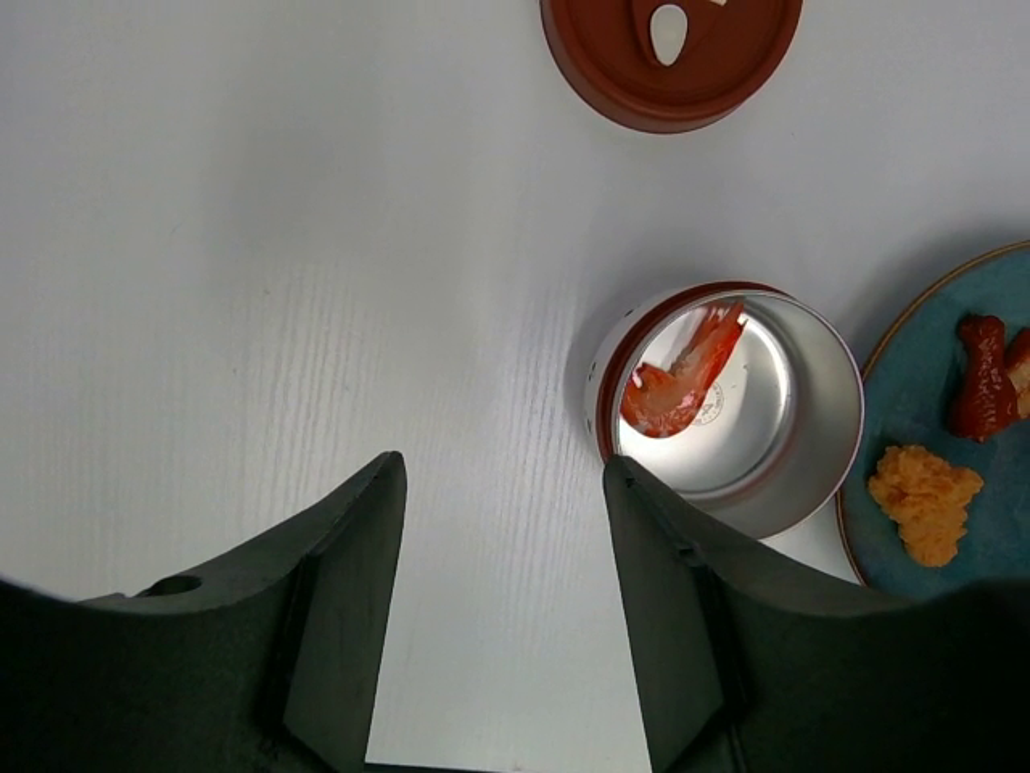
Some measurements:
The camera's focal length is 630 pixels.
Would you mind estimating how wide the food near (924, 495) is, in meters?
Probably around 0.048 meters.
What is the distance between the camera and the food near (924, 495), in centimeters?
Close to 28.7 centimeters.
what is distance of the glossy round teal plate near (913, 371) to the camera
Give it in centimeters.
It's about 30.9 centimeters away.
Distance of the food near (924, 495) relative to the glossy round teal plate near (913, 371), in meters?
roughly 0.062 meters
